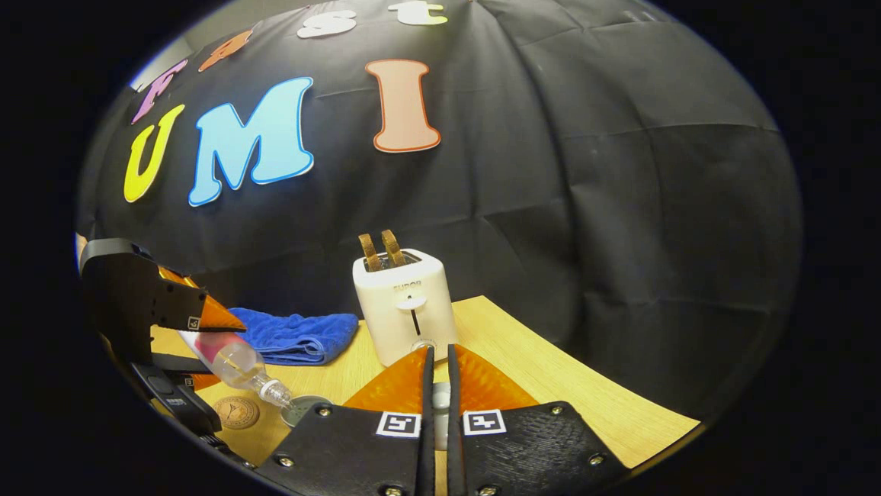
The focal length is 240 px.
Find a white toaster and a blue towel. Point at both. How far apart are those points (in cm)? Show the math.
White toaster: at (404, 293), depth ≈ 28.7 cm
Blue towel: at (296, 340), depth ≈ 33.3 cm
Gap across the image ≈ 23.4 cm
Depth gap = 33.3 - 28.7 = 4.6 cm
Straight-line distance = √(gap across the image² + depth gap²) = √(23.4² + 4.6²) = 23.8 cm
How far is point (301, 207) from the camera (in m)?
0.435
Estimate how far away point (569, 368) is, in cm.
23.6
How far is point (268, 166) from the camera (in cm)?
39.2
